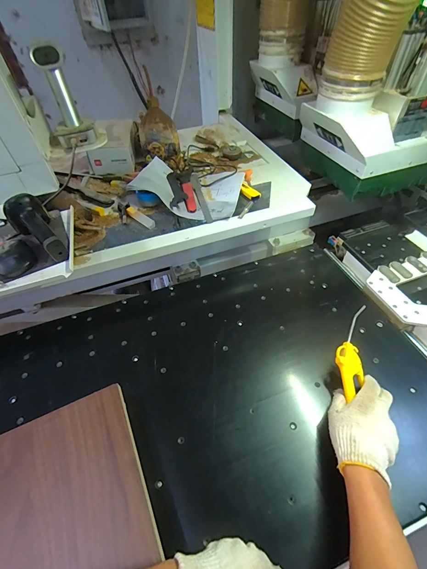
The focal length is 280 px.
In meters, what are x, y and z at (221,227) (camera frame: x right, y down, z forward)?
(0.019, -0.142, 0.697)

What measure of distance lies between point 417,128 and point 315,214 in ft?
1.418

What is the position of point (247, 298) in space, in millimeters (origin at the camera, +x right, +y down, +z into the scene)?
(88, 35, 718)

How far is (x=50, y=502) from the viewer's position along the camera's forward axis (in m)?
0.384

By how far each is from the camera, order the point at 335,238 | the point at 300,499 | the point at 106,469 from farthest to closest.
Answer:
the point at 335,238, the point at 300,499, the point at 106,469

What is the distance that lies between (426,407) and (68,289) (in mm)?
1071

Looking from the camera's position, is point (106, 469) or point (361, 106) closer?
point (106, 469)

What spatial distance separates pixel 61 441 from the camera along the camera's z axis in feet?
1.408

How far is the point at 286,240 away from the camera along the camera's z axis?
3.863ft

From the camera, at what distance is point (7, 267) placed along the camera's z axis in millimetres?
482

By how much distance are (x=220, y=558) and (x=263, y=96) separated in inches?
54.32

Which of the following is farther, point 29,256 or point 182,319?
point 182,319

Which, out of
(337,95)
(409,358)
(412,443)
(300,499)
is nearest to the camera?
(300,499)

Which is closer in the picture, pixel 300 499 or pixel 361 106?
pixel 300 499

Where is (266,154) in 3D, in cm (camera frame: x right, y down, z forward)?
(17.8, -43.9, 94.5)

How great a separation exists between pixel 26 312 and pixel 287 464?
1022mm

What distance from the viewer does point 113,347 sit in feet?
2.094

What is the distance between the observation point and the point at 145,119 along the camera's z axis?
77.4 centimetres

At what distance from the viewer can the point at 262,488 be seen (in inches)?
17.69

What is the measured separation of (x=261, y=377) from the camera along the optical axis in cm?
57.4

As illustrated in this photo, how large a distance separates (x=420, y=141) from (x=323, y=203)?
379 mm

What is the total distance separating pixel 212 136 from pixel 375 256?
705 mm

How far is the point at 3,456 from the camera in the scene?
1.369ft
